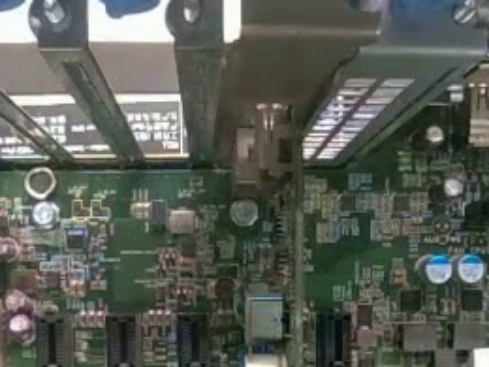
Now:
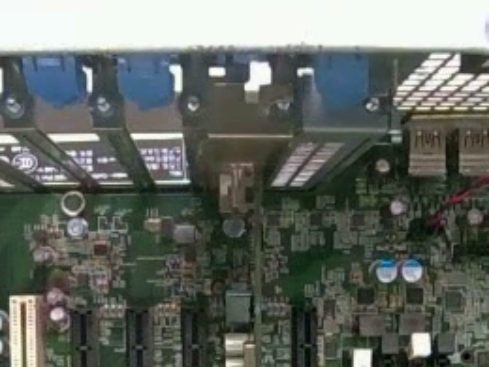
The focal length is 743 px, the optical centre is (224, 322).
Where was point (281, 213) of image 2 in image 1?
[303, 195]
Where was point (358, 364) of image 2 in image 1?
out of view
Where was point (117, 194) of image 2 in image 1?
[97, 171]
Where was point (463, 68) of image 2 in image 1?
out of view
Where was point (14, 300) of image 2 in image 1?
out of view
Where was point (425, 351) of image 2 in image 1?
out of view
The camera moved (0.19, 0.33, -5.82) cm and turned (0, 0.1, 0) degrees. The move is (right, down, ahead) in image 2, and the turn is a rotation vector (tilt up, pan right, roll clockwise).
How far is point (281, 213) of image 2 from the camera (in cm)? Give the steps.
Same point in image 1: (303, 195)
Lens distortion: small
With the camera's turn undone = (303, 195) rotated by (0, -0.1, 0) degrees = (302, 195)
Parallax in x = 302 - 281 = 21 px
Pixels from centre = 302 - 224 = 78 px
Depth = (focal length · move right - pixels from centre · move ahead) / parallax = (743 · 0.19 - 78 · (-5.82)) / 21 = (141.17 - (-453.96)) / 21 = 595.13 / 21 = 28.3 cm
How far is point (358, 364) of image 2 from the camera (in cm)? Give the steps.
Same point in image 1: out of view, so can't triangulate
Depth by eye ≈ 26.1 cm
